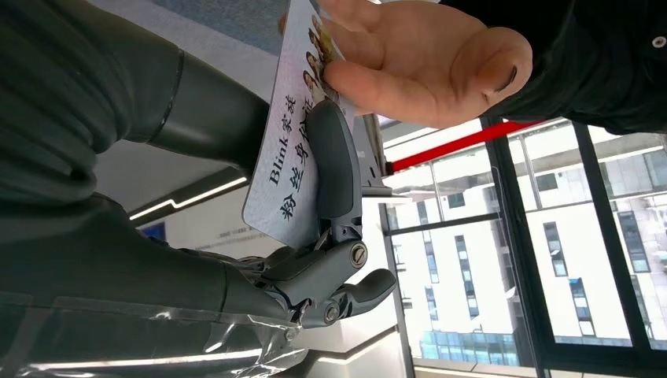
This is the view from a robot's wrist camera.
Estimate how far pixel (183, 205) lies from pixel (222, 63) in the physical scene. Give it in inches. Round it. 150
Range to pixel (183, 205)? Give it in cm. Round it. 536
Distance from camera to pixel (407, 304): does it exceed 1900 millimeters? yes
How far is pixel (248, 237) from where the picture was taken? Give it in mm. 4134
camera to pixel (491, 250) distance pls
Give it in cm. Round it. 357
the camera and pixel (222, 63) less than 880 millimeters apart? no
